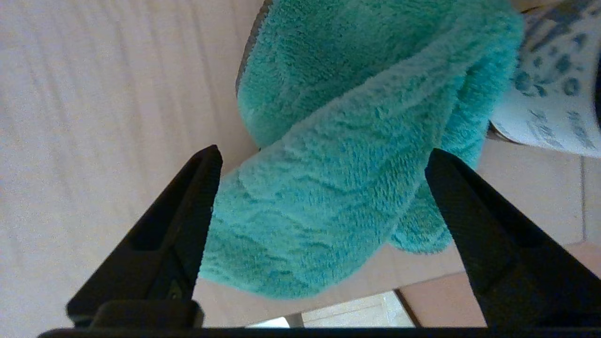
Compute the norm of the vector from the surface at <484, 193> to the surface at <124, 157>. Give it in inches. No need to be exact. approx. 7 in
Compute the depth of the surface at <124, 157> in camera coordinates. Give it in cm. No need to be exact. approx. 18 cm
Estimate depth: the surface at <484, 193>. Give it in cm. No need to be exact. approx. 9 cm
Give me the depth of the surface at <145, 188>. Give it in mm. approx. 188 mm
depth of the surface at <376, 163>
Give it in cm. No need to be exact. approx. 12 cm
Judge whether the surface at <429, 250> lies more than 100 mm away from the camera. yes
